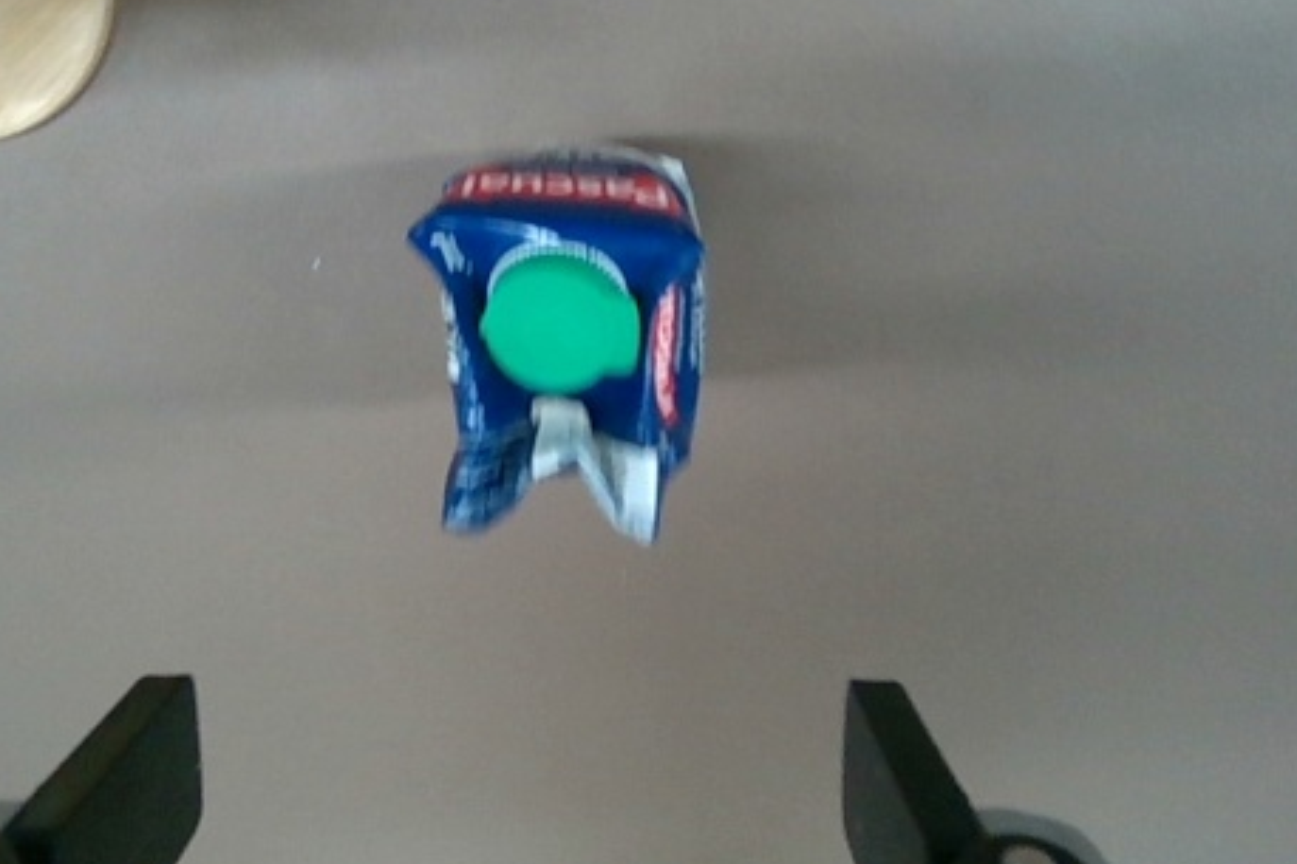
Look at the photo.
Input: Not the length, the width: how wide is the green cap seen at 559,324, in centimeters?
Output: Around 3.5 centimeters.
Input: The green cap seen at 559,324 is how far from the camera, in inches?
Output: Around 9.7 inches.
